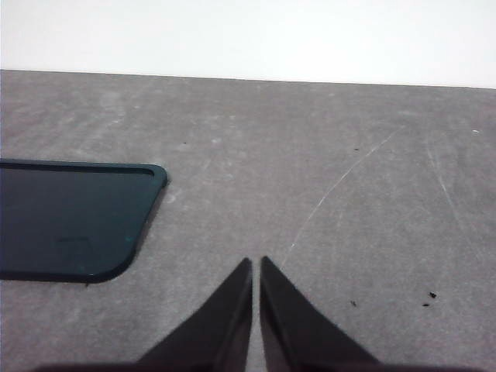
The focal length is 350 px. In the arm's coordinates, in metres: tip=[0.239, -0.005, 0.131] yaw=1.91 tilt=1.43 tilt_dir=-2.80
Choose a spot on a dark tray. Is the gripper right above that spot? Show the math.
Dark tray: at (70, 225)
Spot straight below the gripper: below the picture
Gap right in the picture ≈ -0.163 m
Gap up in the picture ≈ 0.157 m
Picture right, in the arm's axes = (cos(yaw), sin(yaw)) = (cos(1.91), sin(1.91)) = (-0.333, 0.943)
Picture up, in the arm's axes = (-sin(yaw), cos(yaw)) = (-0.943, -0.333)
Move = gap right × picture right + gap up × picture up = -0.163 × (-0.333, 0.943) + 0.157 × (-0.943, -0.333) = (-0.094, -0.206) m
Target = tip + move = (0.239, -0.005) + (-0.094, -0.206) = (0.145, -0.211) m
Distance to move = √((-0.094)² + (-0.206)²) = 0.226 m
Lined up (within 0.02 m)? 0.226 ≥ 0.02, so no
